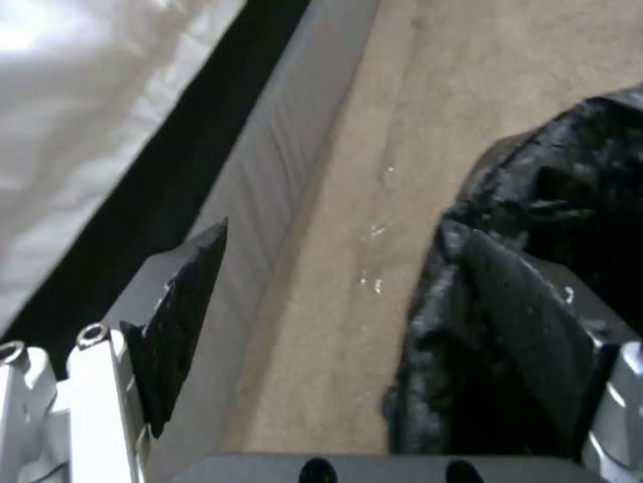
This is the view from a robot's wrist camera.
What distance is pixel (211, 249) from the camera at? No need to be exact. Depth: 13 cm.
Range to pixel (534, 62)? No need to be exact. Pixel (534, 62) sits about 65 cm away.
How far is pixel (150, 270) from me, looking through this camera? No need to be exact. It's about 10 cm away.
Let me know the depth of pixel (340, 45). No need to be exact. The depth is 78 cm.
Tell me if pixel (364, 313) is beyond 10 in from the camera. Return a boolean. True
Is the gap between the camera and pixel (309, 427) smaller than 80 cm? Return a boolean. True
